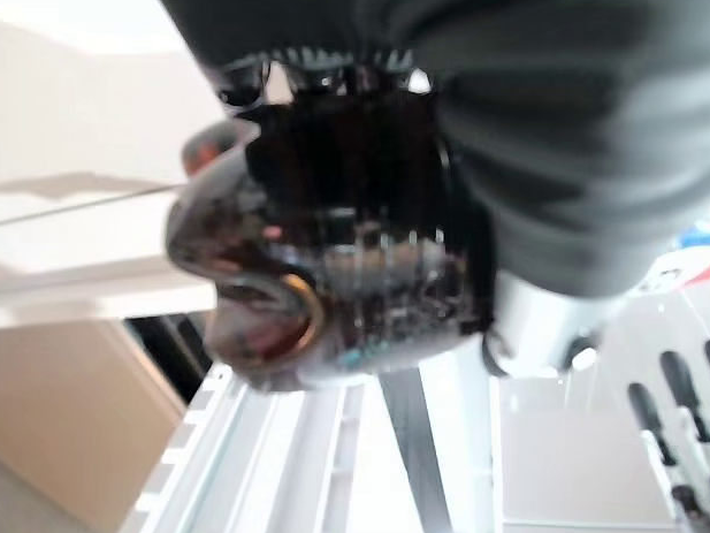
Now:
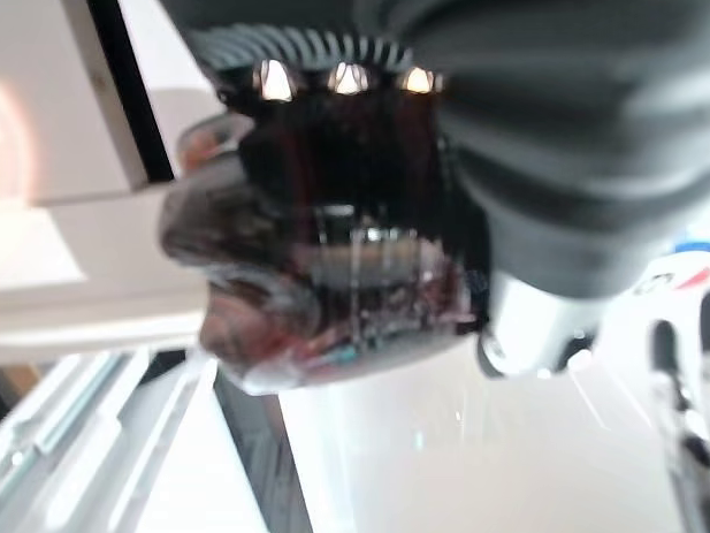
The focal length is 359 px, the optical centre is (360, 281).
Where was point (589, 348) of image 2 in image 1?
on the gripper
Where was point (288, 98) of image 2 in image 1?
moved
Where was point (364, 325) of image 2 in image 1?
moved
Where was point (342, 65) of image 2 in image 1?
moved
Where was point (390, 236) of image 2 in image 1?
moved
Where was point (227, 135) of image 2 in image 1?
on the gripper
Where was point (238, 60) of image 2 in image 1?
on the gripper
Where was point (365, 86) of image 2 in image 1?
moved
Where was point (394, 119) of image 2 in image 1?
moved
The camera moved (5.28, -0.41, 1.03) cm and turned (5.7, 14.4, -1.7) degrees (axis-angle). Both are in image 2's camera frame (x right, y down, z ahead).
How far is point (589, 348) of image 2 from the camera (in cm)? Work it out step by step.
In image 1: it moves with the camera, so can't triangulate
Estimated depth ≈ 8.7 cm
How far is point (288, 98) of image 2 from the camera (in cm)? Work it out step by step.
In image 1: it moved, so can't triangulate
Estimated depth ≈ 7.4 cm
